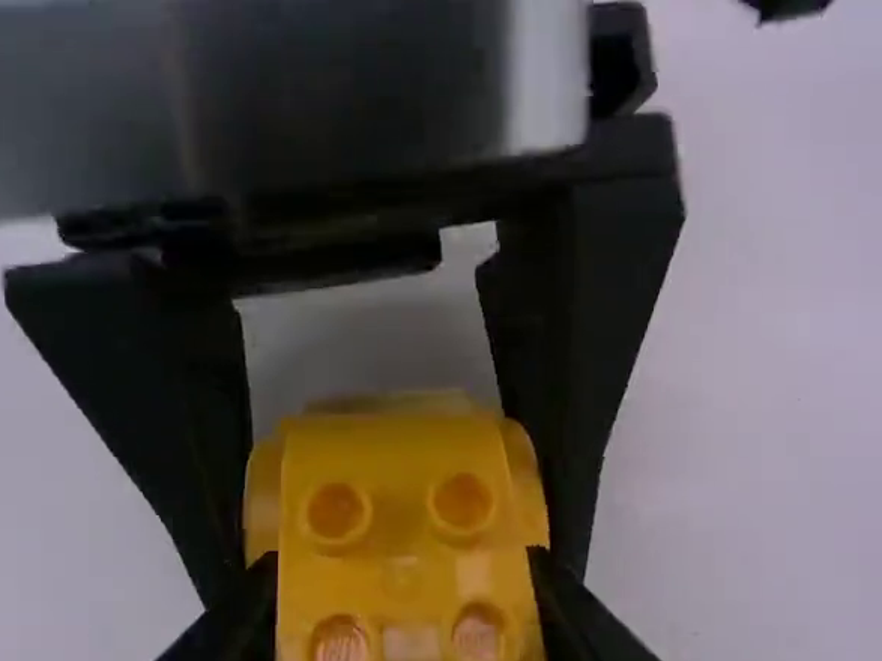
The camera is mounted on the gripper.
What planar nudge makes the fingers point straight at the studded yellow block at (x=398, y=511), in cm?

The horizontal and vertical correction to target the studded yellow block is 0.1cm left and 2.1cm up.

